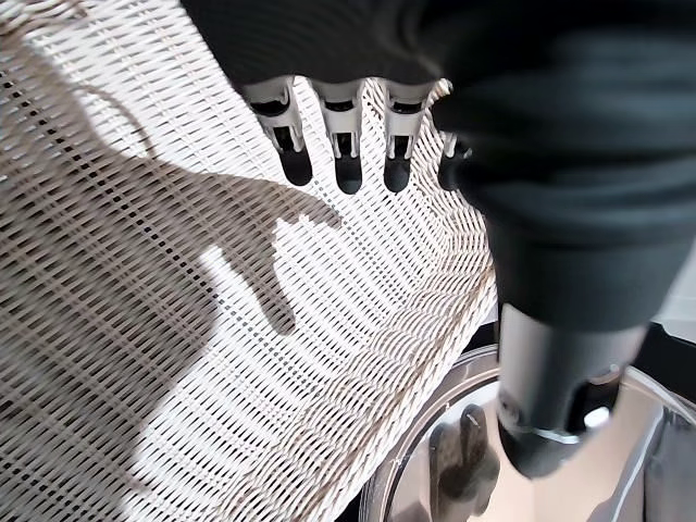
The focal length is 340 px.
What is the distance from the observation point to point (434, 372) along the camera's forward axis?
22.7 centimetres

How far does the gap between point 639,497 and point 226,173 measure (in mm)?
555

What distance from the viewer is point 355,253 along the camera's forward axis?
25.6 centimetres

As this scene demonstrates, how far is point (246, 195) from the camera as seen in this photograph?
0.705 ft

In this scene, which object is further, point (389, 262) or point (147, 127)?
point (389, 262)

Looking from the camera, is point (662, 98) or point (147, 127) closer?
point (662, 98)

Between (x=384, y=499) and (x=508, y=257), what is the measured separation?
0.26 metres

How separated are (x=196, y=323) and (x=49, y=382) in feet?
0.23

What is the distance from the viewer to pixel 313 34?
65 mm

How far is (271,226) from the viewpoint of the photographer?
224 mm

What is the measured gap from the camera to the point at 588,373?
6.8cm

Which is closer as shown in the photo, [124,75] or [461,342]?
[124,75]

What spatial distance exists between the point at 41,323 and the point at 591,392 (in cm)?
22.5

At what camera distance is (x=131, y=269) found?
0.19 m

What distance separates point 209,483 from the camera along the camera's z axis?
20.9 centimetres

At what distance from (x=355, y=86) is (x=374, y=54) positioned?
44mm

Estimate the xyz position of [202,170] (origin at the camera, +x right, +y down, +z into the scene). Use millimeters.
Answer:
(-90, -65, 202)

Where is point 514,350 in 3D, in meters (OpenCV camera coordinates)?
(0.035, 0.015, 0.074)

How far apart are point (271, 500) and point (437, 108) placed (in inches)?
8.93

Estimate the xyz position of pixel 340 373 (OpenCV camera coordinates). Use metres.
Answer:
(-0.011, 0.069, 0.251)

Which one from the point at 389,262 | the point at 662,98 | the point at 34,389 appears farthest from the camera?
the point at 389,262

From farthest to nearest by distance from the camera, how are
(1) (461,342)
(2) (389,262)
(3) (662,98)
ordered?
(2) (389,262) > (1) (461,342) > (3) (662,98)

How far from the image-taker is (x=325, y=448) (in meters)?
0.22
